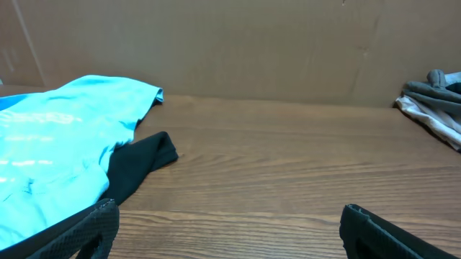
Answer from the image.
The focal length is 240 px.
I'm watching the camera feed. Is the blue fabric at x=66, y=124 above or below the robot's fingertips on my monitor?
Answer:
In the photo, the blue fabric at x=66, y=124 is above the robot's fingertips.
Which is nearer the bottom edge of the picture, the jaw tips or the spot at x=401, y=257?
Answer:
The spot at x=401, y=257 is closer to the bottom edge than the jaw tips.
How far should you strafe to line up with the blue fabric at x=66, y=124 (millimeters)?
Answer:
Approximately 286 mm left.
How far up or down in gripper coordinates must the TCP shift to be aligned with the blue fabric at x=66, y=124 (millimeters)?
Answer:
Move 96 mm down.
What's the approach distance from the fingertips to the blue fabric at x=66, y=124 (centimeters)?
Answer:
Approx. 29.3 cm.
